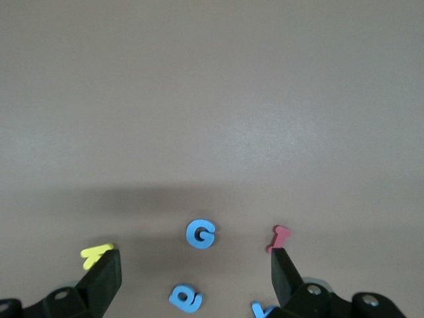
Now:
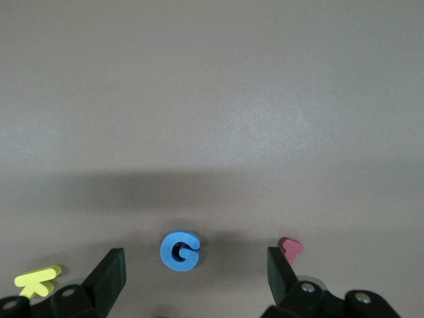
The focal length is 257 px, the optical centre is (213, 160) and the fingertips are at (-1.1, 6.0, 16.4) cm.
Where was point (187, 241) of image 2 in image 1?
[206, 226]
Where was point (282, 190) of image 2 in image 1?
[275, 190]
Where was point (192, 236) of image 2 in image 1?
[209, 223]
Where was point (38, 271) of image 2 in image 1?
[97, 246]
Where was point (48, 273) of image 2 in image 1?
[104, 248]
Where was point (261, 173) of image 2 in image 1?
[260, 177]
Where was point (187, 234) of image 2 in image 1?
[206, 221]
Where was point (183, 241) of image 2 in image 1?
[203, 226]
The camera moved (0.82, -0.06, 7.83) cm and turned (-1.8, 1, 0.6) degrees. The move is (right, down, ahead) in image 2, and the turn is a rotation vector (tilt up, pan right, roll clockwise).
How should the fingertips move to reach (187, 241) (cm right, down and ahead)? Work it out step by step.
Same point in image 1: (206, 226)
Lens distortion: small
Without the rotation = (206, 226) rotated by (1.8, -1, -0.6) degrees = (202, 218)
Parallax in y = 218 - 241 = -23 px
Pixels from centre = 218 - 160 = 58 px
Depth = (focal length * move down - pixels from centre * move ahead) / parallax = (257 * (-0.06) - 58 * 7.83) / (-23) = (-15.42 - 454.14) / (-23) = -469.56 / (-23) = 20.4 cm
Right of the camera = (x - centre x) * depth / focal length = (187 - 213) * 20.4 / 257 = -2.1 cm
Down from the camera = (y - centre y) * depth / focal length = (241 - 160) * 20.4 / 257 = 6.4 cm
From the fingertips = (right, down, depth) - fingertips = (-2.1, 6.4, 20.4) - (-1.1, 6.0, 16.4) = (-1.0, 0.4, 4.0) cm
Between the fingers? no
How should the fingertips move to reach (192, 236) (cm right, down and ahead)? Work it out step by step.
Same point in image 1: (209, 223)
Lens distortion: small
Without the rotation = (209, 223) rotated by (1.8, -1, -0.6) degrees = (205, 215)
Parallax in y = 215 - 236 = -21 px
Pixels from centre = 215 - 160 = 55 px
Depth = (focal length * move down - pixels from centre * move ahead) / parallax = (257 * (-0.06) - 55 * 7.83) / (-21) = (-15.42 - 430.65) / (-21) = -446.07 / (-21) = 21.2 cm
Right of the camera = (x - centre x) * depth / focal length = (192 - 213) * 21.2 / 257 = -1.7 cm
Down from the camera = (y - centre y) * depth / focal length = (236 - 160) * 21.2 / 257 = 6.3 cm
From the fingertips = (right, down, depth) - fingertips = (-1.7, 6.3, 21.2) - (-1.1, 6.0, 16.4) = (-0.6, 0.3, 4.8) cm
Between the fingers? no
